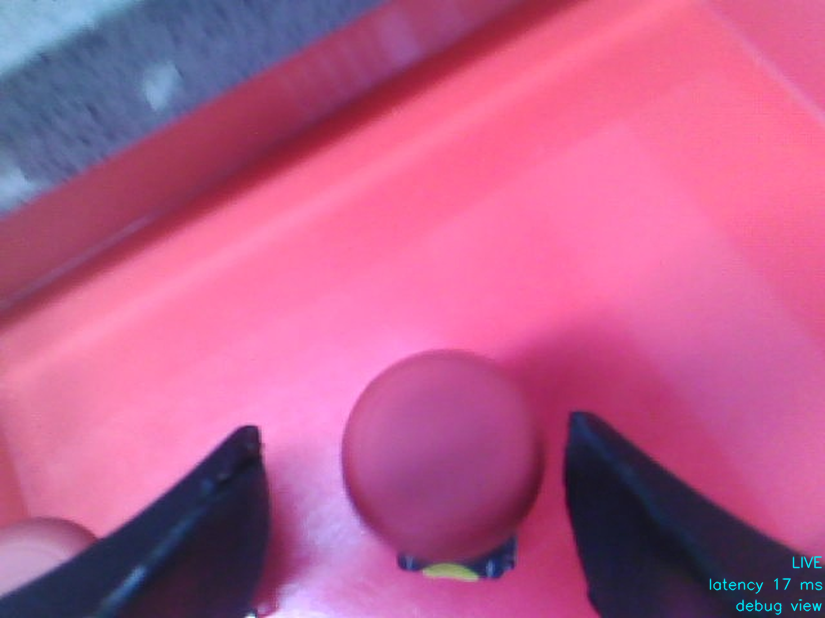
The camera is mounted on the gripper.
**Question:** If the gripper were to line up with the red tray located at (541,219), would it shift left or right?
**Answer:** Right.

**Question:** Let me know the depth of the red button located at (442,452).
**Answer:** 12.0 cm.

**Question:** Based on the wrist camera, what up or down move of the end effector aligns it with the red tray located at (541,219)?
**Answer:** Up: 1.9 cm.

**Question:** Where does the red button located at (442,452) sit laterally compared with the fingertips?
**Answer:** Right: 0.3 cm.

